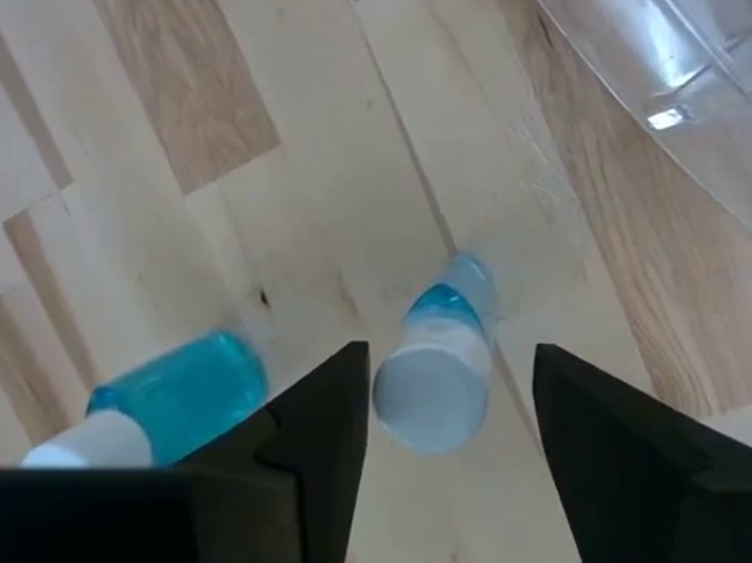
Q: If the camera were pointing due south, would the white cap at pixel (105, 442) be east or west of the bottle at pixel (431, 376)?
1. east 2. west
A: 1
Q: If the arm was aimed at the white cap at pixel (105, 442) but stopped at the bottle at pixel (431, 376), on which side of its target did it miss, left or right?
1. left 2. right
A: 2
